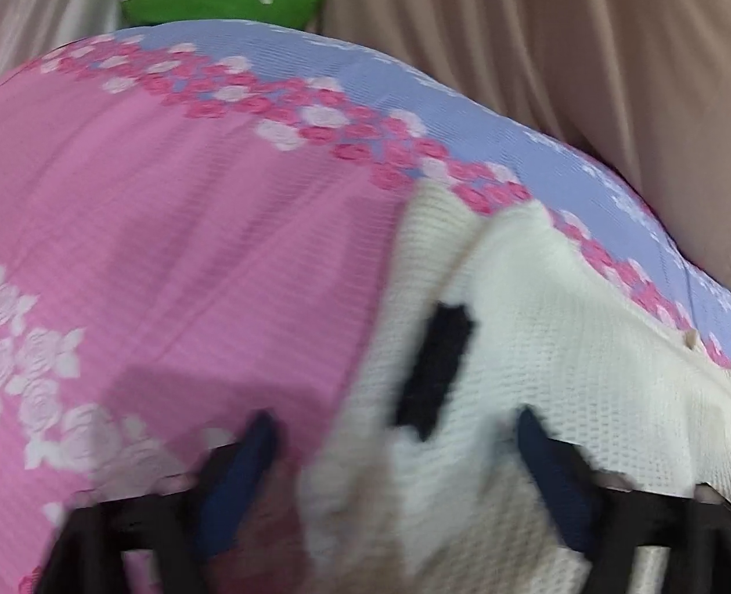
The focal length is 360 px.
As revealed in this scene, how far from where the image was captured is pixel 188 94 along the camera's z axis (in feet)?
0.736

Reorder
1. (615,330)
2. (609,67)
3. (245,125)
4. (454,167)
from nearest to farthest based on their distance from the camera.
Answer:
(615,330)
(245,125)
(454,167)
(609,67)

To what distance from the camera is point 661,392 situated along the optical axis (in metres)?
0.140

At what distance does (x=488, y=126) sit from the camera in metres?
0.341

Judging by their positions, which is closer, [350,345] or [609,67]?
[350,345]

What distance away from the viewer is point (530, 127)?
499mm

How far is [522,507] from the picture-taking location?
0.091m

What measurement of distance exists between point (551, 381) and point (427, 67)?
536 mm

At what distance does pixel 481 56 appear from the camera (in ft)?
1.443

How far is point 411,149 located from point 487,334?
185 millimetres

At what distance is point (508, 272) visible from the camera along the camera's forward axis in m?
0.157

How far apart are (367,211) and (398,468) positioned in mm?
144

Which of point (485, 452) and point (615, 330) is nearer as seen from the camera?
point (485, 452)

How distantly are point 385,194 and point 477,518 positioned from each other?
181mm

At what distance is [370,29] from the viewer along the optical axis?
1.488 ft

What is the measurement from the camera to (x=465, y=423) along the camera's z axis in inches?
4.16

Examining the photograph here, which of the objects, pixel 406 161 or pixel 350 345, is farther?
pixel 406 161

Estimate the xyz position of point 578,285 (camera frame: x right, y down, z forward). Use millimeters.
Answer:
(120, -8, 178)

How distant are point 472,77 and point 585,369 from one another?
51.3 centimetres

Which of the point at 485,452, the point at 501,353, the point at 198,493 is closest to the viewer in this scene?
the point at 198,493

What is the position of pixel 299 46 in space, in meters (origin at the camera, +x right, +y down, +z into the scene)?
(-0.078, -0.280, 0.327)

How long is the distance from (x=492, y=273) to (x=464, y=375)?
0.057 meters

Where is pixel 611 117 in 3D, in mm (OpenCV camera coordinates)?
(356, -277, 395)
